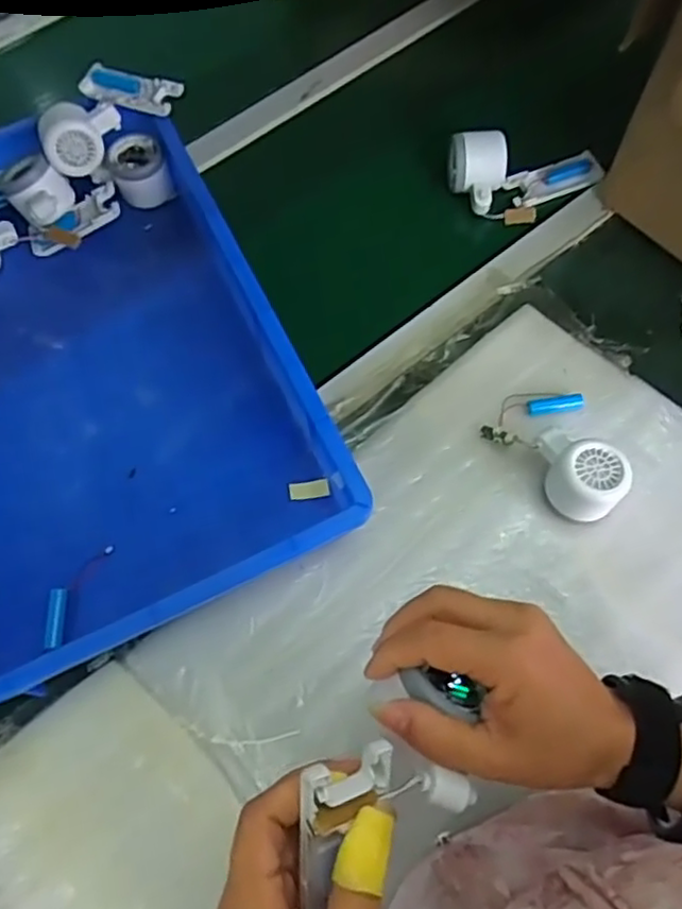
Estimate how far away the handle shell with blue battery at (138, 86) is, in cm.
70.4
